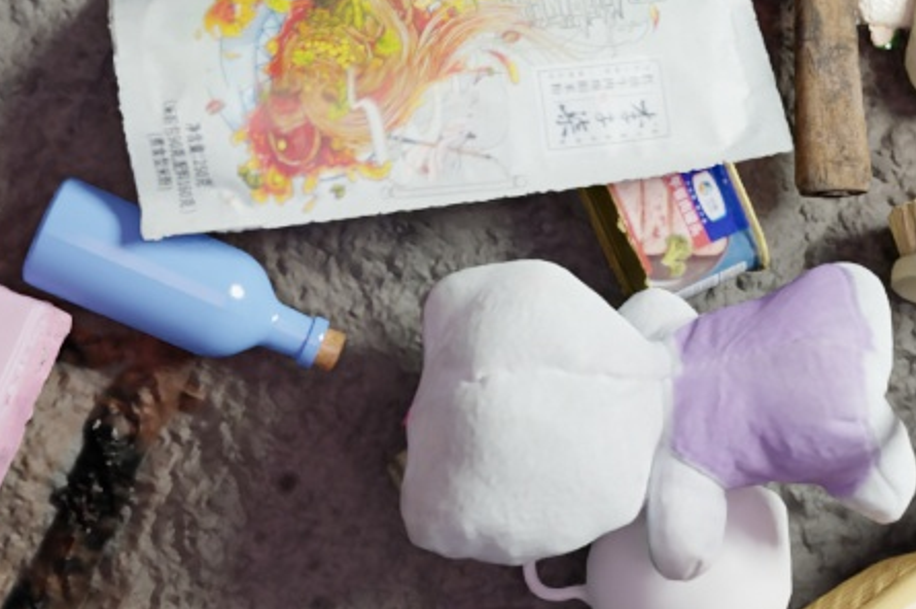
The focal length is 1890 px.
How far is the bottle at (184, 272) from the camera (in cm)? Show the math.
Endpoints: (38, 225), (339, 357)
Physical size ≈ 13.8 cm
Size in pixels = √((339 - 38)² + (357 - 225)²) = 329 px
Distance from the camera = focal length × physical size / size in pixels = 1890 × 13.8 / 329 = 79.3 cm
